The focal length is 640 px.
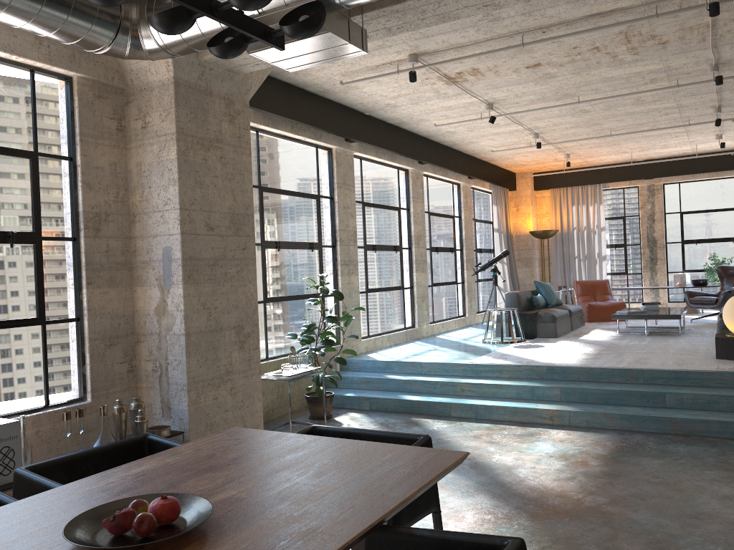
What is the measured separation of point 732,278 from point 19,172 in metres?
10.7

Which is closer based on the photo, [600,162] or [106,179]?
[106,179]

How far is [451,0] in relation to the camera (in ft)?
13.9

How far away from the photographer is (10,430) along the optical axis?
3.87 meters

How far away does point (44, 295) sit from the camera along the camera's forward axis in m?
4.70

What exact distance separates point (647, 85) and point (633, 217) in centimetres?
656

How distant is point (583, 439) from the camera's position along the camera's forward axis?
552cm

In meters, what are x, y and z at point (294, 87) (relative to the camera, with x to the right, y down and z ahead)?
(-0.80, -2.10, 7.08)

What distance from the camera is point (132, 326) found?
5303 millimetres

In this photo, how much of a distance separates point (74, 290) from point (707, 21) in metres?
5.91

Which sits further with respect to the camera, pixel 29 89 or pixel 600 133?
pixel 600 133

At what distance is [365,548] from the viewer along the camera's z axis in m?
2.08

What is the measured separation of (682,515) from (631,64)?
492cm

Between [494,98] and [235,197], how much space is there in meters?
3.97

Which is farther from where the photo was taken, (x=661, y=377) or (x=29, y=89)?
(x=661, y=377)

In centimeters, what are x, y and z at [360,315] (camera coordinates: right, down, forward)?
(-9, 55, 856)

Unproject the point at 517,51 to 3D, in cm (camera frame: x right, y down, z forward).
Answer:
(148, -222, 629)

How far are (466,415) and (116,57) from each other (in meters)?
4.55

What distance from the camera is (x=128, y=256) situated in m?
5.29

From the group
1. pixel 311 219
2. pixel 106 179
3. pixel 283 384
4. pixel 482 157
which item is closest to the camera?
pixel 106 179

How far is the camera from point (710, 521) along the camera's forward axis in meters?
3.68

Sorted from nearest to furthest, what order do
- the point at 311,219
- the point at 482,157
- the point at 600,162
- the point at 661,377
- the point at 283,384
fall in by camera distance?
1. the point at 661,377
2. the point at 283,384
3. the point at 311,219
4. the point at 482,157
5. the point at 600,162

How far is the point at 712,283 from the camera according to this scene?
1304cm
